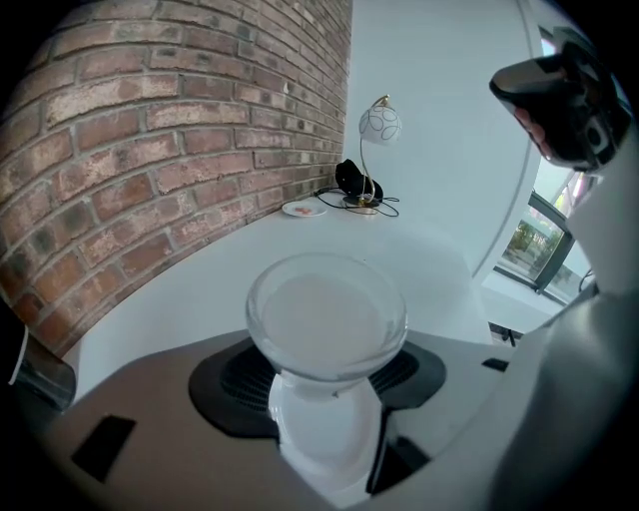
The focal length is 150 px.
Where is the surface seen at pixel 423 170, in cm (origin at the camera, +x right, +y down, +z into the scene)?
(56.4, -44.4, 66.2)

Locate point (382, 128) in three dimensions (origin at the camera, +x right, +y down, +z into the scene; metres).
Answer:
(0.179, -0.350, 0.336)

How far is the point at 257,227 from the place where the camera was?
0.398 meters

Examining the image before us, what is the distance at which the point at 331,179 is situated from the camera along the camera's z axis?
2.668 ft

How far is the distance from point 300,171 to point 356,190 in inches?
10.53

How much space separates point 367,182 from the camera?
58.3cm

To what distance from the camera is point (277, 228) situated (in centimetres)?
40.1

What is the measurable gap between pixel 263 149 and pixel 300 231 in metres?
0.255

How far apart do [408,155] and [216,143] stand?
0.869 meters

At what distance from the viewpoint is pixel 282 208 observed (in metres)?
0.519

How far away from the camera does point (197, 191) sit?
25.0 centimetres

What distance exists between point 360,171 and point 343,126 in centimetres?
28.7

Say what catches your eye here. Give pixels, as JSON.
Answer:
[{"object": "white cup", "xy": [325, 317]}]

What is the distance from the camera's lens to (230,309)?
0.641 feet

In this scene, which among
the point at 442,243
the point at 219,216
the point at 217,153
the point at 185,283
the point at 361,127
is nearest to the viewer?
the point at 185,283

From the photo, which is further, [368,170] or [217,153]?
[368,170]

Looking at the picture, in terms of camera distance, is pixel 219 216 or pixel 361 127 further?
pixel 361 127

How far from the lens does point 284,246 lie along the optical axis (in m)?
0.335
